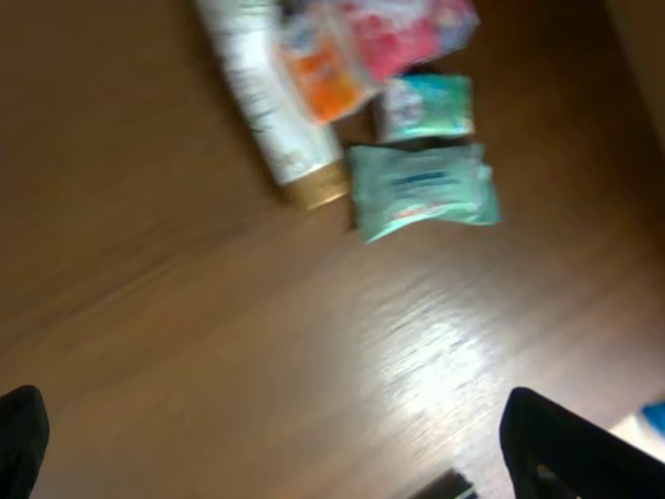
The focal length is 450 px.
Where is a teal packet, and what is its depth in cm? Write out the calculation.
Position in the image: (430, 185)
Edge pixels: (353, 195), (491, 175)
Span in pixels = sqrt((491 - 353)^2 + (195 - 175)^2) = 139 px
Physical span ≈ 12.4 cm
Distance = focal length * physical span / span in pixels = 450 * 12.4 / 139 = 40.1 cm
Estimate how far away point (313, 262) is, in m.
0.409
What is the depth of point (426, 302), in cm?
43.0
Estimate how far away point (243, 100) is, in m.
0.391
